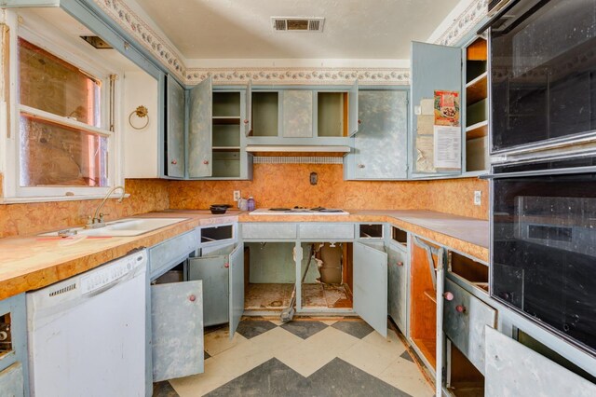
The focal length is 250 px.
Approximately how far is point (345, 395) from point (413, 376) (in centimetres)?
46

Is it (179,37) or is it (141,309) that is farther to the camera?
(179,37)

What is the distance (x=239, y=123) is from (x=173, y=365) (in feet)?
7.28

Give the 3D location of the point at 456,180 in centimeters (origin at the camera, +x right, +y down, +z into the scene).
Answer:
(145, -17, 225)

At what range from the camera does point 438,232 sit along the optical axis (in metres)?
1.35

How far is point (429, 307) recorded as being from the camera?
1737 millimetres

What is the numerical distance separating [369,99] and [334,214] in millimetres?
1309

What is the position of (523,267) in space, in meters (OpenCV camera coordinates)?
(0.69, 0.21, 0.75)

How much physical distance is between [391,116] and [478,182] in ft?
3.48

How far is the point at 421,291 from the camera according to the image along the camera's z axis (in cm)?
174

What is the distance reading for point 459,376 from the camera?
134 centimetres

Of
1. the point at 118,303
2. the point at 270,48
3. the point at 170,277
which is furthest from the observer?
the point at 270,48

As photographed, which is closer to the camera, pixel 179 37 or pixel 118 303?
pixel 118 303

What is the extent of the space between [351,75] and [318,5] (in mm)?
866

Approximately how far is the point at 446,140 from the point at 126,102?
8.36 feet

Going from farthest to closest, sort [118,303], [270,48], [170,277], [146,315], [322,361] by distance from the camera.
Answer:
[270,48]
[170,277]
[322,361]
[146,315]
[118,303]

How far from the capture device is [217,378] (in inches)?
59.3

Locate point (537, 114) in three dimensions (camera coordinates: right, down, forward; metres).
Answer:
(0.69, -0.24, 0.71)

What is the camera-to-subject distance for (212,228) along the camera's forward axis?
2205 millimetres

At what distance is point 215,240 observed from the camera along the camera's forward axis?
2070mm

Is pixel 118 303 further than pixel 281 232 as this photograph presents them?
No

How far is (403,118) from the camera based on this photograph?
8.49 ft

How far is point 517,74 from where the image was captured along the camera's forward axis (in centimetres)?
78
